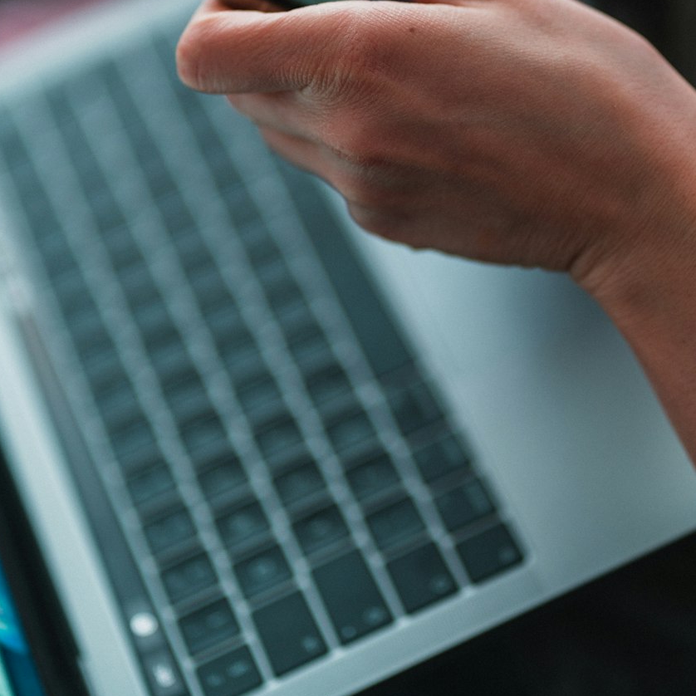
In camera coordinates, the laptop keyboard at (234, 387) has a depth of 47.9 centimetres.
